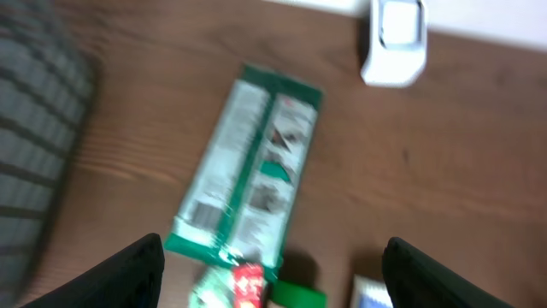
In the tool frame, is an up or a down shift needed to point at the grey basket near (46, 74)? Up.
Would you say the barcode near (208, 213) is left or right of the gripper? Left.
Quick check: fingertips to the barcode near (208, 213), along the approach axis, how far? About 20.9 cm.
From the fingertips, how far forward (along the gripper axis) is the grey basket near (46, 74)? About 21.4 cm.
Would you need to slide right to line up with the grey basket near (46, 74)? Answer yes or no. No.
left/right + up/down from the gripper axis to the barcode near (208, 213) Left by 8.4 cm; down by 14.8 cm.
